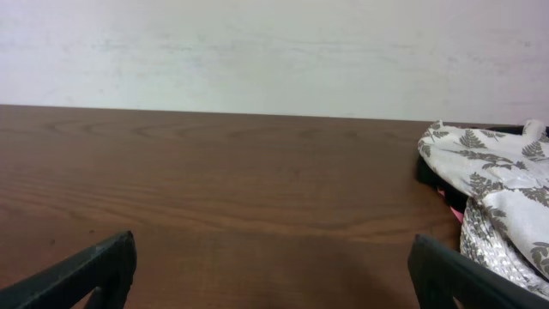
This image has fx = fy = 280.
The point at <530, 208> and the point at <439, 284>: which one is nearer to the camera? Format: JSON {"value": "point at <439, 284>"}
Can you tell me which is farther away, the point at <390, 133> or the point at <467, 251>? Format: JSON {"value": "point at <390, 133>"}
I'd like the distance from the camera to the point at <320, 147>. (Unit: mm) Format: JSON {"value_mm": 502}
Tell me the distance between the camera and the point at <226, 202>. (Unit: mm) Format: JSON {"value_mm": 376}
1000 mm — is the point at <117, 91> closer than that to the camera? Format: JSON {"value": true}
